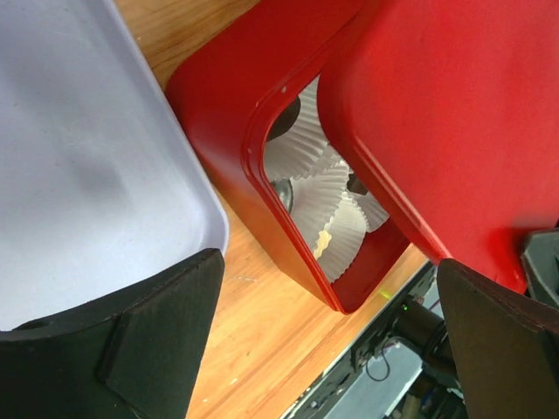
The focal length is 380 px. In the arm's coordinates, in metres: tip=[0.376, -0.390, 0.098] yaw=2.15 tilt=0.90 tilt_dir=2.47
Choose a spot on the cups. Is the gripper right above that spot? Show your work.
Cups: pixel (320, 192)
Spot straight below the gripper: (277, 229)
Gap right in the picture ≈ 0.049 m
Gap up in the picture ≈ -0.011 m, ignoring height (the point only appears above the landing spot because of the viewpoint)
Picture right, in the arm's axes = (cos(yaw), sin(yaw)) = (cos(2.15), sin(2.15)) = (-0.547, 0.837)
Picture up, in the arm's axes = (-sin(yaw), cos(yaw)) = (-0.837, -0.547)
Move = gap right * picture right + gap up * picture up = 0.049 * (-0.547, 0.837) + (-0.011) * (-0.837, -0.547) = (-0.018, 0.047) m
Target = tip + move = (0.376, -0.390) + (-0.018, 0.047) = (0.358, -0.343) m
Length of the move = sqrt((-0.018)^2 + 0.047^2) = 0.050 m
Lined up (within 0.02 m)? 0.050 >= 0.02, so no
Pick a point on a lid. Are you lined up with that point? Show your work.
Lid: pixel (468, 113)
Spot straight below the gripper: (277, 229)
Gap right in the picture ≈ 0.074 m
Gap up in the picture ≈ 0.044 m
Picture right, in the arm's axes = (cos(yaw), sin(yaw)) = (cos(2.15), sin(2.15)) = (-0.547, 0.837)
Picture up, in the arm's axes = (-sin(yaw), cos(yaw)) = (-0.837, -0.547)
Move = gap right * picture right + gap up * picture up = 0.074 * (-0.547, 0.837) + 0.044 * (-0.837, -0.547) = (-0.077, 0.038) m
Target = tip + move = (0.376, -0.390) + (-0.077, 0.038) = (0.299, -0.352) m
Length of the move = sqrt((-0.077)^2 + 0.038^2) = 0.086 m
Lined up (within 0.02 m)? 0.086 >= 0.02, so no
